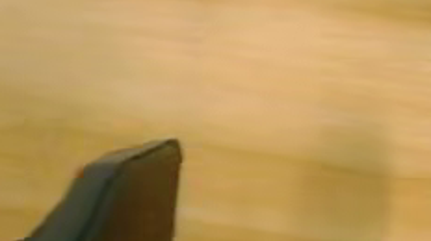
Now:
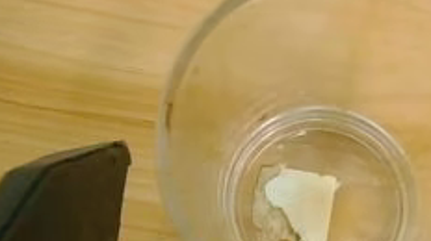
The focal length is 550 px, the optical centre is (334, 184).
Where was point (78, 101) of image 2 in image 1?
out of view
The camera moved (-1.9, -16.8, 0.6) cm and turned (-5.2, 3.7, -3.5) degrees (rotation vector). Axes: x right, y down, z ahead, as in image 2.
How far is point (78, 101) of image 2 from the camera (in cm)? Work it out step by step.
In image 1: out of view, so can't triangulate
Estimated depth ≈ 17.6 cm
